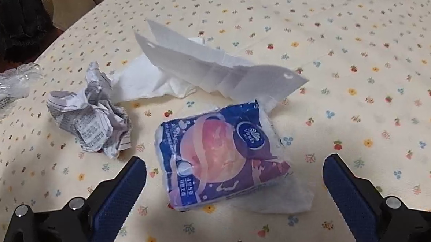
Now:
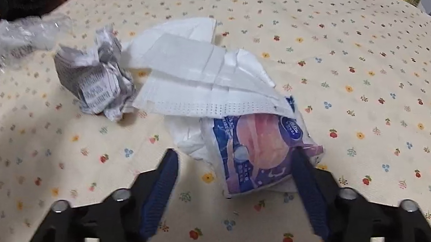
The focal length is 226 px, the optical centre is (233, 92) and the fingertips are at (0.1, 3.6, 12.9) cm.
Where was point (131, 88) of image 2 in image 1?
[126, 123]
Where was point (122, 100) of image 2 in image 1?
[118, 137]
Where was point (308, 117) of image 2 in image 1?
[309, 131]
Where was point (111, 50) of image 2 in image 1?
[100, 89]
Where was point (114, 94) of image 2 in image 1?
[108, 133]
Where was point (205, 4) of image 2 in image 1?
[194, 19]
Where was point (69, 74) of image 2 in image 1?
[64, 116]
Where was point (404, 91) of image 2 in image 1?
[412, 84]
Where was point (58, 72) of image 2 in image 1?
[53, 115]
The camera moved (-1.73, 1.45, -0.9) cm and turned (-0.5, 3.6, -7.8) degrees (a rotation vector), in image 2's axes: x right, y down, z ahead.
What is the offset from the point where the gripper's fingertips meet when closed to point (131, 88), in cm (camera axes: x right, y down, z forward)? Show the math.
In image 1: (126, 123)
Lens distortion: too large to triangulate
Estimated depth ≈ 16.3 cm
Right of the camera ≈ -7.9 cm
Down from the camera ≈ -0.3 cm
Offset = (right, down, depth) - fingertips = (-7.9, -0.3, 16.3) - (0.1, 3.6, 12.9) = (-8.0, -3.9, 3.4) cm
Would closing now pinch that exact spot? no
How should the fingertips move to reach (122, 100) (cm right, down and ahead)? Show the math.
In image 1: (118, 137)
Lens distortion: too large to triangulate
Estimated depth ≈ 15.7 cm
Right of the camera ≈ -8.5 cm
Down from the camera ≈ 0.6 cm
Offset = (right, down, depth) - fingertips = (-8.5, 0.6, 15.7) - (0.1, 3.6, 12.9) = (-8.6, -3.0, 2.8) cm
Would closing now pinch that exact spot? no
